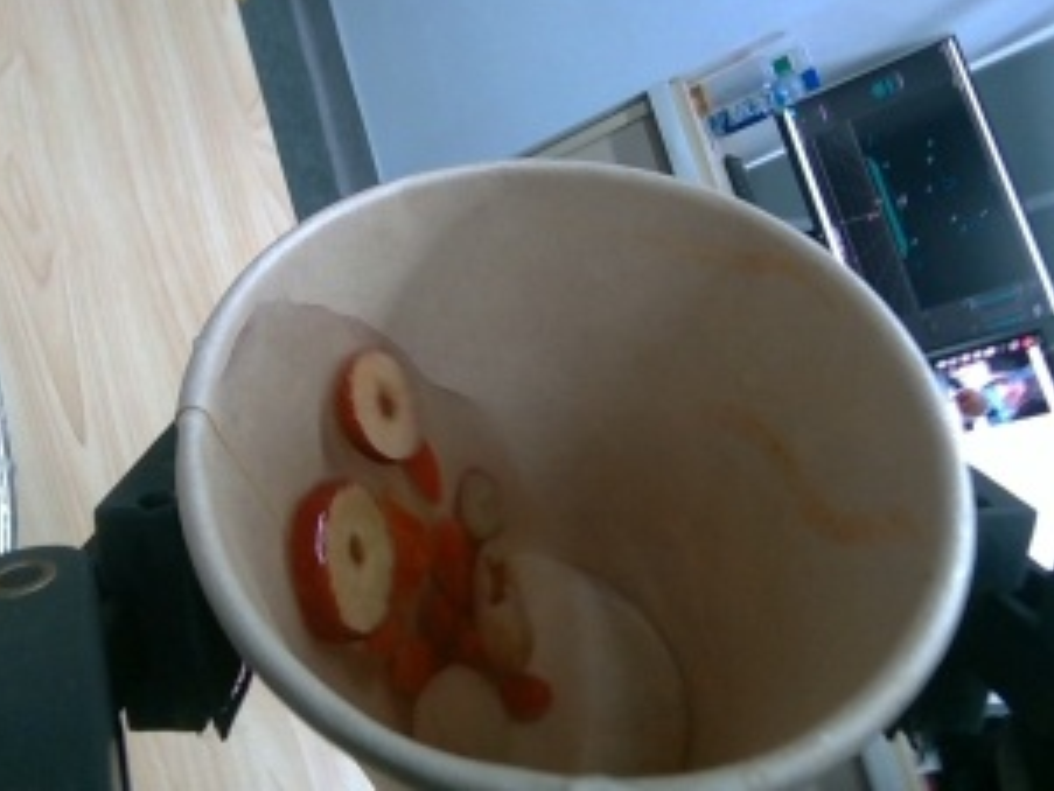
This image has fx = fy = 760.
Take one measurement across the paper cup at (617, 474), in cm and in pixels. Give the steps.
Real span ≈ 7.2 cm
Opposite edges: (180, 480), (960, 470)
Span in the image = sqrt((960 - 180)^2 + (480 - 470)^2) = 780 px
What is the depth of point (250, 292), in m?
0.081
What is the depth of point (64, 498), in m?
0.309
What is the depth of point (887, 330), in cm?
8.0
